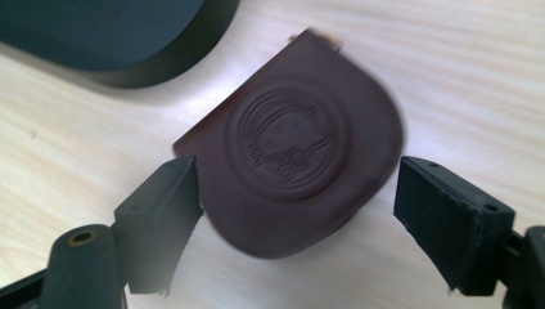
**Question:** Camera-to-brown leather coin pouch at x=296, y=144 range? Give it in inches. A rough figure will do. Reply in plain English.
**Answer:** Its depth is about 5 in.

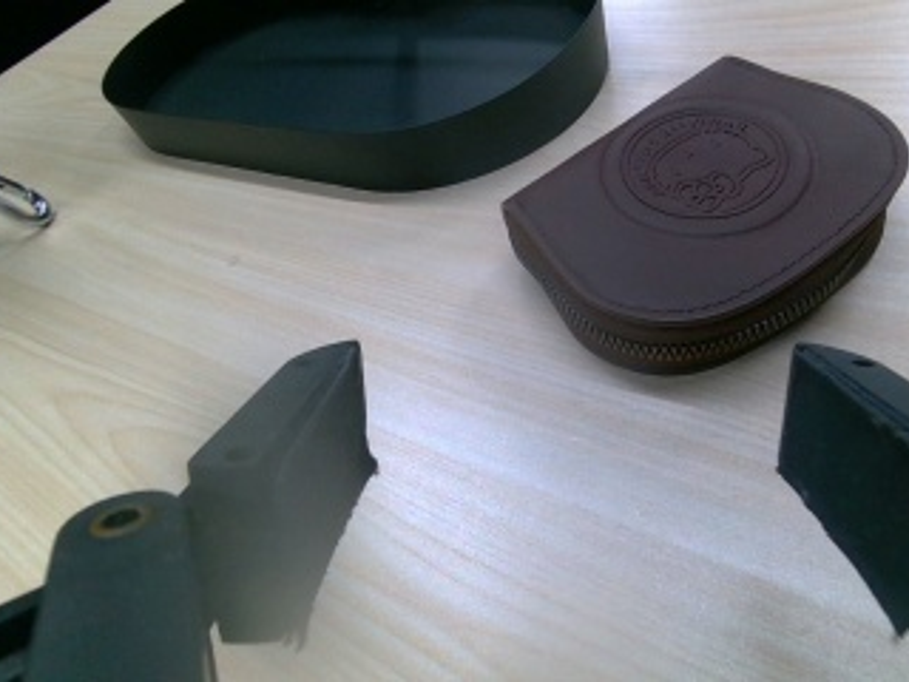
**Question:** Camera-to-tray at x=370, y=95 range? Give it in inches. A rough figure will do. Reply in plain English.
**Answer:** Its depth is about 12 in.

